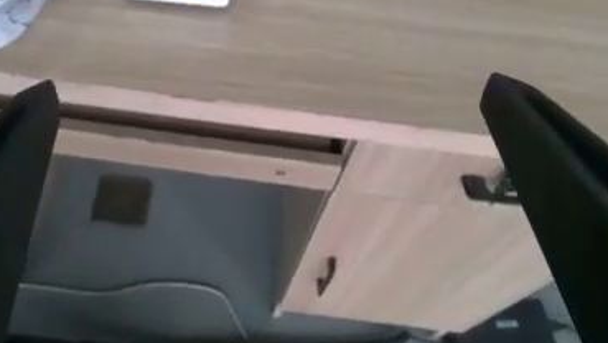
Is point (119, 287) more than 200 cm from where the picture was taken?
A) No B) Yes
A) No
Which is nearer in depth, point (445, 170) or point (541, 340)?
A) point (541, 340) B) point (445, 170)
B) point (445, 170)
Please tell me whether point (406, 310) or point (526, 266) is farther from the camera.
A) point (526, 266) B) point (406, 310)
B) point (406, 310)
